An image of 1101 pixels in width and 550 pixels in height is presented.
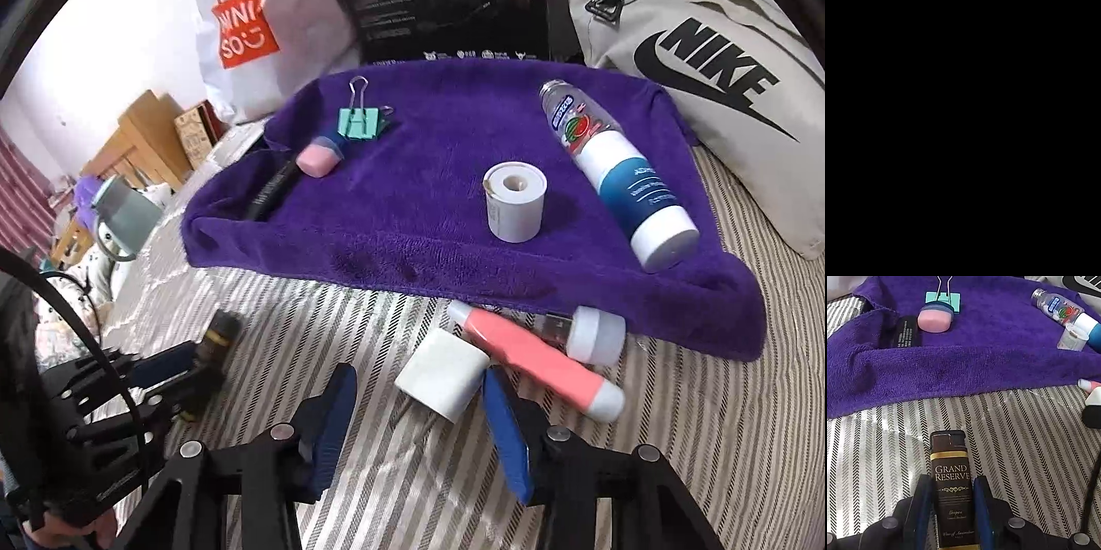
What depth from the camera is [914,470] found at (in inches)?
5.01

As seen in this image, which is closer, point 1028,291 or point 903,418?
point 903,418

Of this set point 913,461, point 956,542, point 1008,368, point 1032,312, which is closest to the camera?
point 956,542

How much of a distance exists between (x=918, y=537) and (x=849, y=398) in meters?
0.111

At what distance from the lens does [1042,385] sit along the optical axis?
0.183m

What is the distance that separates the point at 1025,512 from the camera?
11.8 centimetres

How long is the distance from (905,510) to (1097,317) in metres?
0.357

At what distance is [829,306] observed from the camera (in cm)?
25.5

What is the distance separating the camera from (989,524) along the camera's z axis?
7.4cm

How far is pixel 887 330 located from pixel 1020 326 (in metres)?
0.155

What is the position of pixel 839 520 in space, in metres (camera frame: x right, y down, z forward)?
(-0.072, 0.062, 0.100)

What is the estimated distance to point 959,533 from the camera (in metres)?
0.097

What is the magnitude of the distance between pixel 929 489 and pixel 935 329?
6.29 inches

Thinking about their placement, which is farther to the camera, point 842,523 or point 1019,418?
point 1019,418

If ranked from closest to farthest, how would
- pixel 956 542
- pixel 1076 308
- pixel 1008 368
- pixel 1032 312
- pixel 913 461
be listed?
pixel 956 542 → pixel 913 461 → pixel 1008 368 → pixel 1076 308 → pixel 1032 312

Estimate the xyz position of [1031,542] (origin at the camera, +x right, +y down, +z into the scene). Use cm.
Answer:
(2.4, 4.4, 6.2)

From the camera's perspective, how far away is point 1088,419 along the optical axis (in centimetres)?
15.1

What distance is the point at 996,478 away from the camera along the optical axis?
13.1 cm

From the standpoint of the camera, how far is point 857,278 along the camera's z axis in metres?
0.246

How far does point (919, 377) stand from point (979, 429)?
0.184 ft

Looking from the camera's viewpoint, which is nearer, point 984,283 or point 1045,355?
point 1045,355

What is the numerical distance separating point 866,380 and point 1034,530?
0.437 ft

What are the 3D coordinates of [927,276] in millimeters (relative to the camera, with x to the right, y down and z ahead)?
(-48, -195, 261)
